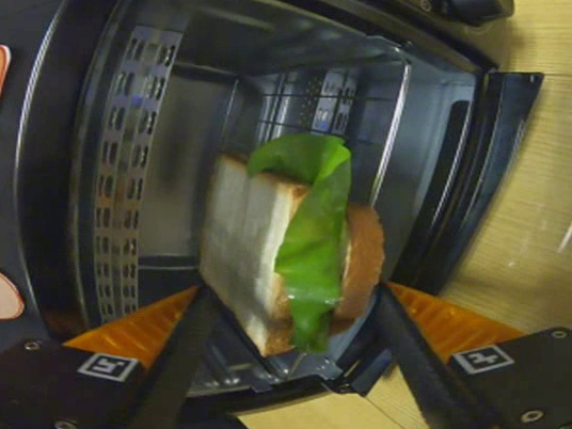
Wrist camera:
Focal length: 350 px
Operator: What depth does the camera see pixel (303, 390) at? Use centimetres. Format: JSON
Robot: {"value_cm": 23.0}
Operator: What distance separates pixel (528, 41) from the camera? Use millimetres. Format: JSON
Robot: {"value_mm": 137}
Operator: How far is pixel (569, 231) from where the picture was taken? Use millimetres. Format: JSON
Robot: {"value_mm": 131}
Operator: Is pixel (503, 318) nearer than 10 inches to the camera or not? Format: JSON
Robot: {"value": true}
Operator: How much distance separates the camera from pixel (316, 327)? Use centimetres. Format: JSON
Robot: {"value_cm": 14.5}
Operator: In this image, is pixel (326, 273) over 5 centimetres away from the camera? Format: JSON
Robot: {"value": true}
